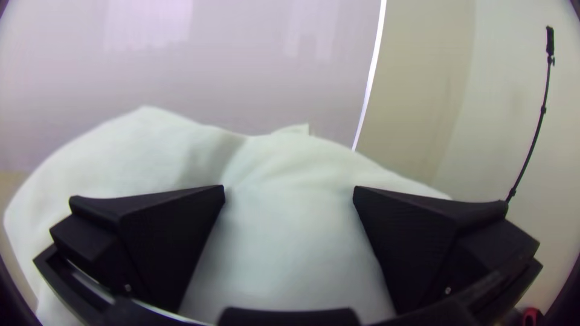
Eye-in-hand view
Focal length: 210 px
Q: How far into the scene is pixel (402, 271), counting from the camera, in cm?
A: ~5.6 cm.
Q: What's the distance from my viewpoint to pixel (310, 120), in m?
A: ~0.558 m.
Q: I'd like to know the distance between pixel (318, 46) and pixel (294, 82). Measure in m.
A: ~0.110 m.
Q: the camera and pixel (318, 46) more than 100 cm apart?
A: No.
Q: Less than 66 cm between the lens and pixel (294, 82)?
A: Yes.
